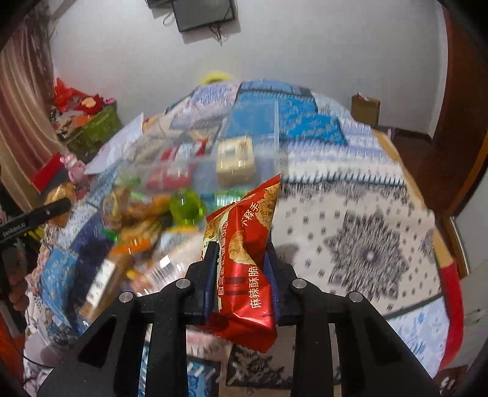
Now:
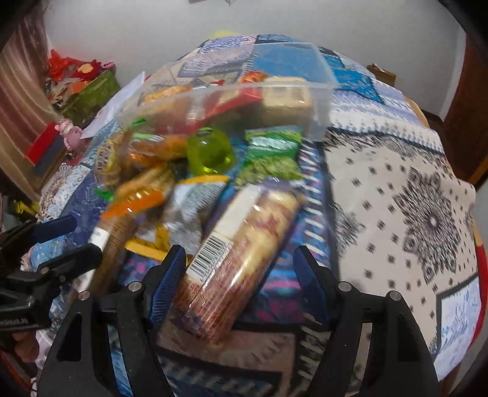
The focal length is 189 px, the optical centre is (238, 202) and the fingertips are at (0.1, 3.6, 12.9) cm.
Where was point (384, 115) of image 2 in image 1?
[340, 159]
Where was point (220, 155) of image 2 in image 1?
[194, 210]
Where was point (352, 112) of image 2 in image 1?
[309, 162]
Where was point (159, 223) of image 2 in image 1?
[150, 260]
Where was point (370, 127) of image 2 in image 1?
[323, 175]
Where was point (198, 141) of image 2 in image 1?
[177, 201]
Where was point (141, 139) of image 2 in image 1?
[136, 198]
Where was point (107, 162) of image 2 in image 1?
[112, 212]
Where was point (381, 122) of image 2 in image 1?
[334, 168]
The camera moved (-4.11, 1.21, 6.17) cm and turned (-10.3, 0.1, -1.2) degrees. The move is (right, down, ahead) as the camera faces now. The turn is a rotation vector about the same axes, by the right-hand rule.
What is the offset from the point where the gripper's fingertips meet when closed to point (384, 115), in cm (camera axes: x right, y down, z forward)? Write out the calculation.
Same point in image 1: (340, 159)
Lens distortion: too large to triangulate
Depth by eye ≈ 18.1 cm
Right of the camera ≈ 20.2 cm
Down from the camera ≈ -12.0 cm
From the fingertips = (right, down, depth) − fingertips = (20.2, -12.0, 18.1) − (0.1, 3.6, 12.9) = (20.1, -15.6, 5.2) cm
Would closing now pinch that exact spot? no
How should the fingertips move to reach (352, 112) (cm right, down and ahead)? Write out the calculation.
Same point in image 1: (309, 162)
Lens distortion: too large to triangulate
Depth by eye ≈ 19.4 cm
Right of the camera ≈ 15.0 cm
Down from the camera ≈ -11.9 cm
From the fingertips = (right, down, depth) − fingertips = (15.0, -11.9, 19.4) − (0.1, 3.6, 12.9) = (14.9, -15.5, 6.5) cm
Would closing now pinch that exact spot? no
